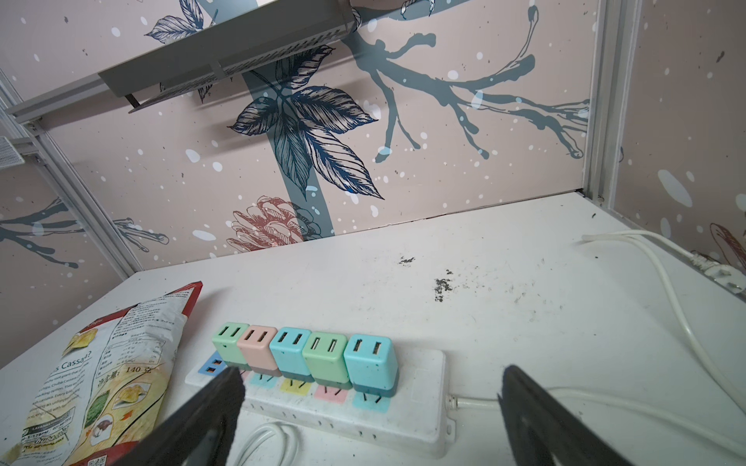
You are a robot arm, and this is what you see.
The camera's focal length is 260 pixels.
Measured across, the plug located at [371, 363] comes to 4.6 cm.
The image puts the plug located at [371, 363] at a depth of 21.6 cm.
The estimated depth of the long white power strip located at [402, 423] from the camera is 21.2 cm.
